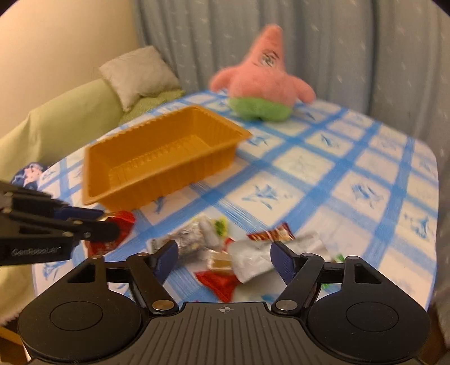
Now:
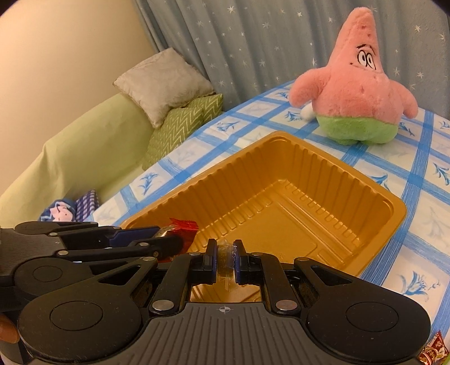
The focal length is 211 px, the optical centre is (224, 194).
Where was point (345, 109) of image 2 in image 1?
[243, 92]
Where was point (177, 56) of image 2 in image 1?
[156, 53]
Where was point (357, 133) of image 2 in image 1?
[252, 109]
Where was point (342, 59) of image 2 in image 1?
[249, 61]
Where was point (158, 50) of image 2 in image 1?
[142, 46]
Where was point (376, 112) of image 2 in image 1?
[264, 93]
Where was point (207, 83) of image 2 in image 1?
[175, 80]
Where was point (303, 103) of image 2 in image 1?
[218, 89]
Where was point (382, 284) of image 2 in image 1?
[237, 188]
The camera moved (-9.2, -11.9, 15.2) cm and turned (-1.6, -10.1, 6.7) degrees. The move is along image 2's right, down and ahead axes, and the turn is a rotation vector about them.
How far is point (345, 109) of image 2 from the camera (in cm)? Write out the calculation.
In image 1: (243, 92)
Lens distortion: too large to triangulate
Depth by eye ≈ 25.4 cm
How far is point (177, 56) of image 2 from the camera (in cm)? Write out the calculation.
In image 1: (156, 53)
Lens distortion: too large to triangulate
Depth by eye ≈ 105.6 cm
